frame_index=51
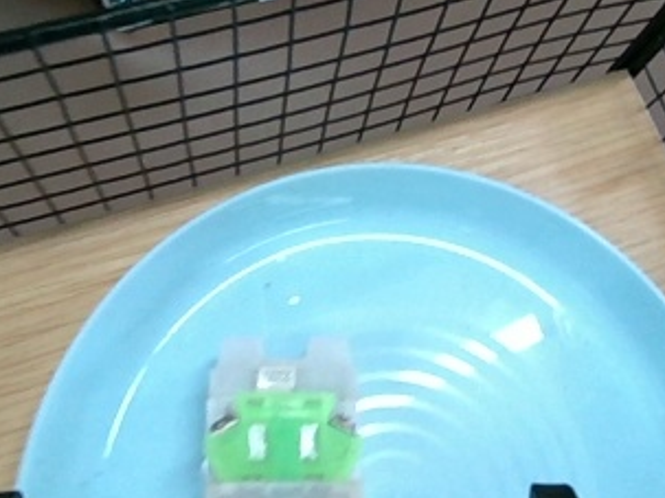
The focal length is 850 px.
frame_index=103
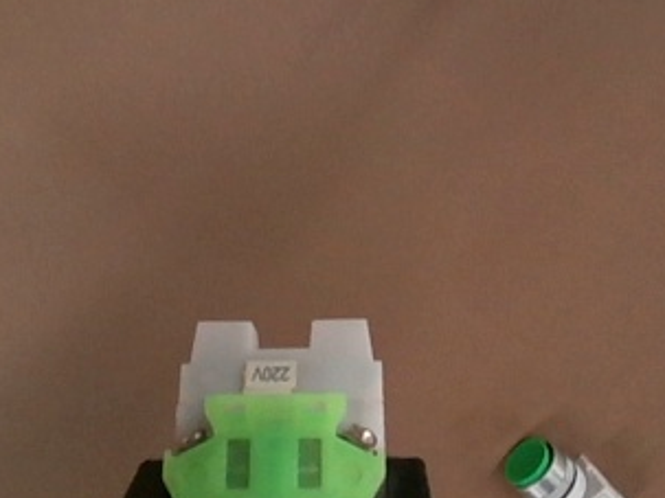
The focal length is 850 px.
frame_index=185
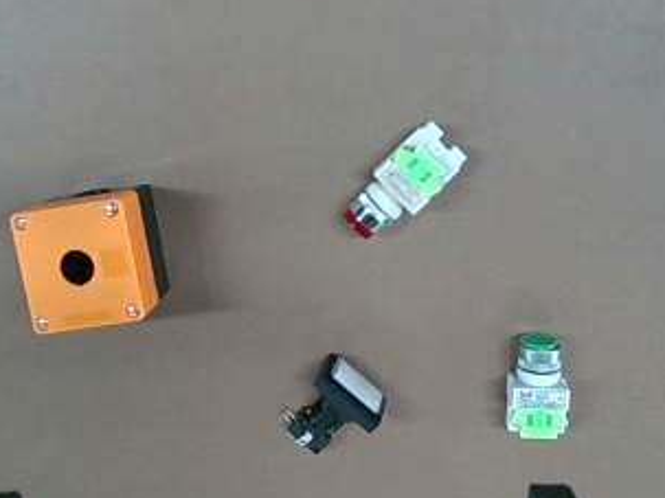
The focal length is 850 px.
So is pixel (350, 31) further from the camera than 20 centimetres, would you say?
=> Yep
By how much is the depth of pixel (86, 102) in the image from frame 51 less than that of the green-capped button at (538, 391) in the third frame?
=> 36 centimetres
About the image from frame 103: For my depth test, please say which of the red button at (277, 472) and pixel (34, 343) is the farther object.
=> Pixel (34, 343)
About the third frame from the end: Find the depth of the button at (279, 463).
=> 21 centimetres
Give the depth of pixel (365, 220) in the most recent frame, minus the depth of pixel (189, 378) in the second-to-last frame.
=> 37 centimetres
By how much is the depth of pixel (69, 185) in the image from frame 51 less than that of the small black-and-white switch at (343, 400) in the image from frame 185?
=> 34 centimetres
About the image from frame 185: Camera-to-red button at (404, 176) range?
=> 53 centimetres
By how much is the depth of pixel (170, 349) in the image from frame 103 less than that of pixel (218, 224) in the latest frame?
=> 20 centimetres
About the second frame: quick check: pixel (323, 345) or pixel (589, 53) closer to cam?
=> Pixel (323, 345)
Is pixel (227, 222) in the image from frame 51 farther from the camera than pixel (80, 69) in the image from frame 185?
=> Nope
